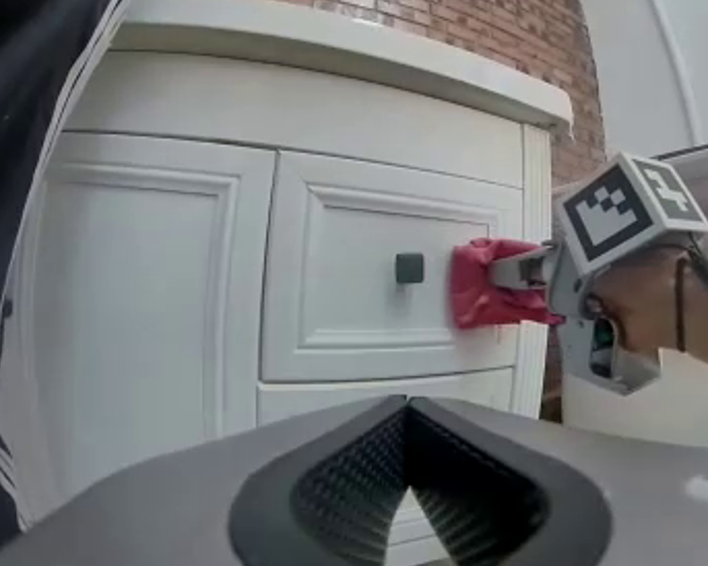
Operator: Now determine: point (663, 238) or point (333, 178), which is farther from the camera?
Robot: point (333, 178)
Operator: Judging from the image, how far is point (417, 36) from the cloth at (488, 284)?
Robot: ~28.3 cm
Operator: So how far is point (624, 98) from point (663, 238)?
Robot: ~133.6 cm
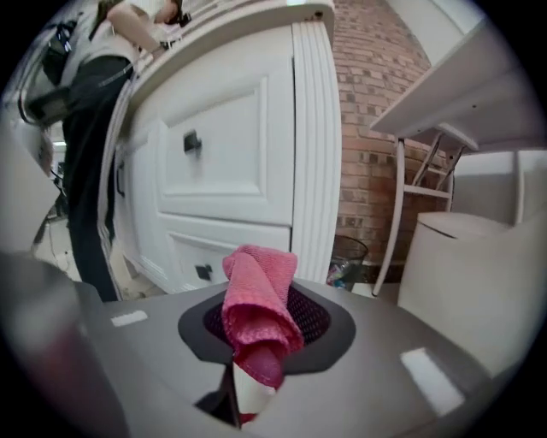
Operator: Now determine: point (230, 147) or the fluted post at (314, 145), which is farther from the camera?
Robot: point (230, 147)
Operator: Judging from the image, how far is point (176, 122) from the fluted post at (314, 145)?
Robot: ~25.5 cm
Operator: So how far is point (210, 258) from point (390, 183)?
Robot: ~73.0 cm
